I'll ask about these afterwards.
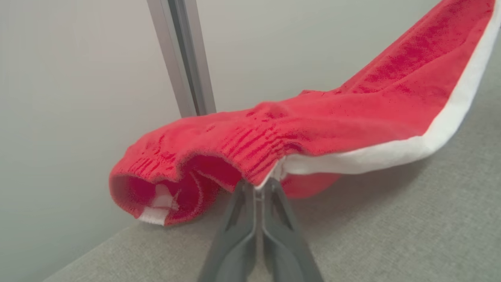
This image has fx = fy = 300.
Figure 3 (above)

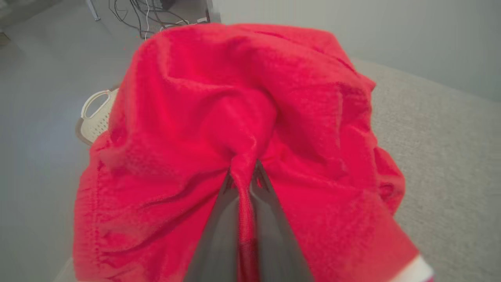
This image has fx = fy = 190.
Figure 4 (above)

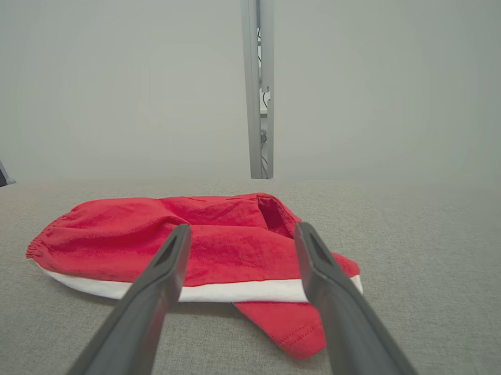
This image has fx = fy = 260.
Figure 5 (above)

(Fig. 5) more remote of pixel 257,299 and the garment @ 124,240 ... the garment @ 124,240
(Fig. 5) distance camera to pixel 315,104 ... 69.2 cm
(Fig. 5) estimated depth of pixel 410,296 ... 22.2 cm
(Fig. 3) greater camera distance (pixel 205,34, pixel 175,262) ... pixel 205,34
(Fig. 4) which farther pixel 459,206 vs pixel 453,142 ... pixel 453,142
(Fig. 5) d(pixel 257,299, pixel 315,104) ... 60.7 cm
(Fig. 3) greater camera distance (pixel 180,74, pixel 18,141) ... pixel 180,74
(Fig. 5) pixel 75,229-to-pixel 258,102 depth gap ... 47.6 cm
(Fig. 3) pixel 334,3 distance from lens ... 62.9 cm
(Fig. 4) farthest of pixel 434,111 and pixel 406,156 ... pixel 434,111
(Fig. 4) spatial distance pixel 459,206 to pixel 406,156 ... 4.9 cm
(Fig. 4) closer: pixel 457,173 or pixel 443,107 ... pixel 457,173
